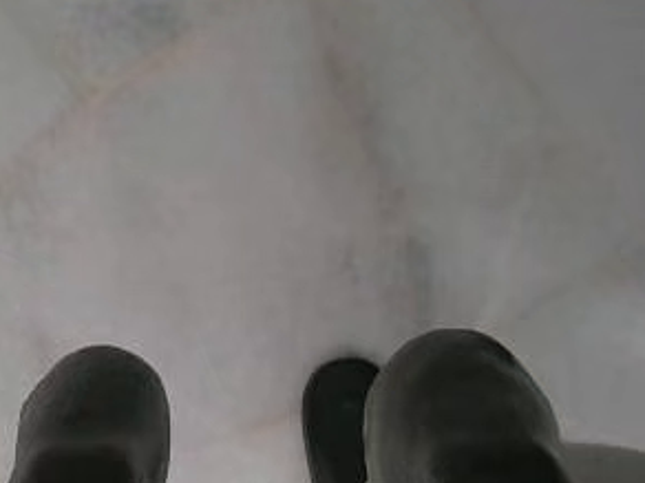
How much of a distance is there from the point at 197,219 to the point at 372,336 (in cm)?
13.9

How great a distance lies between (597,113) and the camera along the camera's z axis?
632mm

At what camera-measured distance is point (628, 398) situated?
0.616 metres

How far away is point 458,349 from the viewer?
3.78 inches

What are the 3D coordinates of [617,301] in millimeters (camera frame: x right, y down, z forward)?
(191, 41, 621)

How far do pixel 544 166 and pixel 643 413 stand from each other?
0.175 m

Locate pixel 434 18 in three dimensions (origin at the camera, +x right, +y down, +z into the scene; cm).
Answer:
(7.0, -14.3, 62.8)

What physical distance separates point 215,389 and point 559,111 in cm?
29.0

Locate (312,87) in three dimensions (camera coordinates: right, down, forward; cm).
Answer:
(-0.8, -10.0, 61.8)

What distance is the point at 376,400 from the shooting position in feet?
0.325

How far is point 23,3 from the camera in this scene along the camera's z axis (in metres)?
0.613

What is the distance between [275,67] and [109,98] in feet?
0.368

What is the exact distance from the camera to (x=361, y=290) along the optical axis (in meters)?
0.608

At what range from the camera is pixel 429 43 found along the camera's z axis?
62.6 centimetres

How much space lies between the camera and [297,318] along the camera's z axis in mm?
604

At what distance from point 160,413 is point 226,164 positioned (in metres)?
0.523

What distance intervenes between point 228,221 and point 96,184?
0.093 meters

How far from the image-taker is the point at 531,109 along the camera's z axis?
62.7 cm
